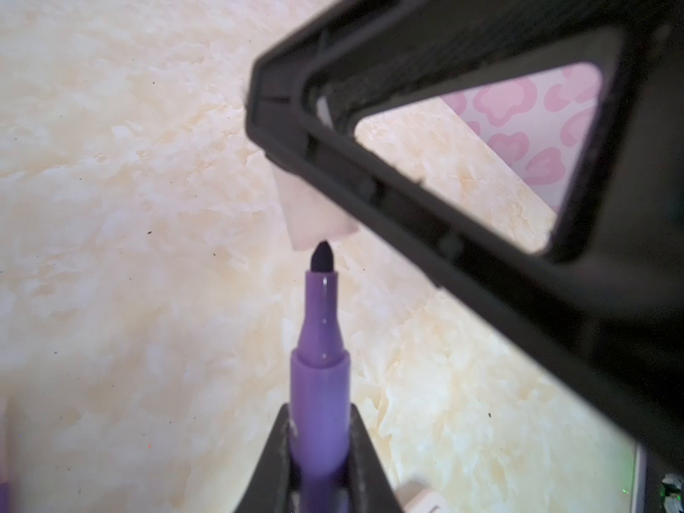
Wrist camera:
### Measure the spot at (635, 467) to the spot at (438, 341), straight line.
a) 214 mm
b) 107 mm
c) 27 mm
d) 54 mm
a) 214 mm

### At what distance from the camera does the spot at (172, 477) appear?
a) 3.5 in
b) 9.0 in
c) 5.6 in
c) 5.6 in

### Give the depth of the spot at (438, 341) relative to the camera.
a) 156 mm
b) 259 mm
b) 259 mm

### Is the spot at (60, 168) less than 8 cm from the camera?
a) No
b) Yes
a) No

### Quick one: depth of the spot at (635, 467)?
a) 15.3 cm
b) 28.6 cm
b) 28.6 cm

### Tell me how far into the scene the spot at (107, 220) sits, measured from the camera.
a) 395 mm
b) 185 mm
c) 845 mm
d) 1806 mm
b) 185 mm

